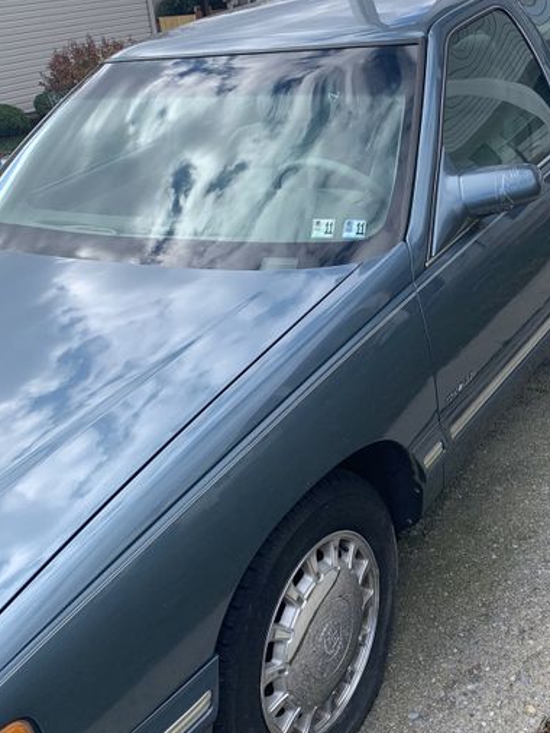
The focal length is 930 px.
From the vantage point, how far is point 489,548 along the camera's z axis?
2.91 meters

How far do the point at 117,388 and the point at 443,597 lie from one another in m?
1.28

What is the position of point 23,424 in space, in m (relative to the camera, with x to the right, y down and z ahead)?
(-0.52, 0.12, 1.98)

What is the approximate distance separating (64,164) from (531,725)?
2.23m

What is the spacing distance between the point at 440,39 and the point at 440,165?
19.6 inches

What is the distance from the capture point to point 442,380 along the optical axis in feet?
8.14

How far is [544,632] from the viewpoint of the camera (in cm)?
255

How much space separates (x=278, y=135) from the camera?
2.73 metres

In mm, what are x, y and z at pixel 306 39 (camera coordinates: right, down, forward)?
(99, -1051, 2920)

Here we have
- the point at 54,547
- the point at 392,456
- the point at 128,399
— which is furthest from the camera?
the point at 392,456

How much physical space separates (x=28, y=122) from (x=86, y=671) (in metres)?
17.5

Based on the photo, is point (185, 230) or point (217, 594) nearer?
point (217, 594)

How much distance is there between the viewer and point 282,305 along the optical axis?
219 centimetres

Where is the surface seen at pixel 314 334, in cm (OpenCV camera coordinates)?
(9, -7, 209)

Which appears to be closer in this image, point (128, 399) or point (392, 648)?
point (128, 399)

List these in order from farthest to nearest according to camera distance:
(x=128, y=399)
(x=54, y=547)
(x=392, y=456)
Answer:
1. (x=392, y=456)
2. (x=128, y=399)
3. (x=54, y=547)

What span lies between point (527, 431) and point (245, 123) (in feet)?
5.28

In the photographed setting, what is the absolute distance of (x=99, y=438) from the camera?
187 cm

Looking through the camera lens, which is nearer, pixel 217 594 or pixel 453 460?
pixel 217 594

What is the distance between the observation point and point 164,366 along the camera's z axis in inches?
80.6

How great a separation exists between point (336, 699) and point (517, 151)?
5.88 ft

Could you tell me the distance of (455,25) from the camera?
2.88 metres

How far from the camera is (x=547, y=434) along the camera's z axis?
3.46 meters
